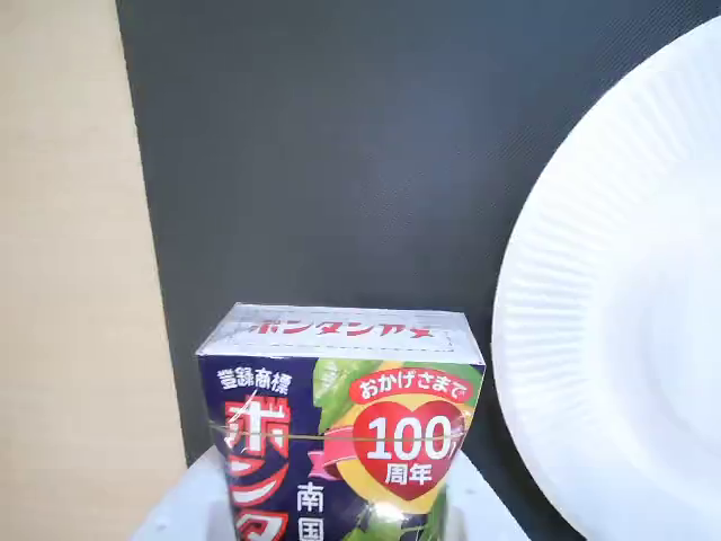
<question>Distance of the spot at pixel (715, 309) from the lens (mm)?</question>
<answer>It's roughly 113 millimetres from the lens.</answer>
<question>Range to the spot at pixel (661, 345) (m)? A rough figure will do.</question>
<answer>That's 0.12 metres.</answer>
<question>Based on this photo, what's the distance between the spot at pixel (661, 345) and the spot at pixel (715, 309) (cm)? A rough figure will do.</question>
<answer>Around 2 centimetres, point to point.</answer>
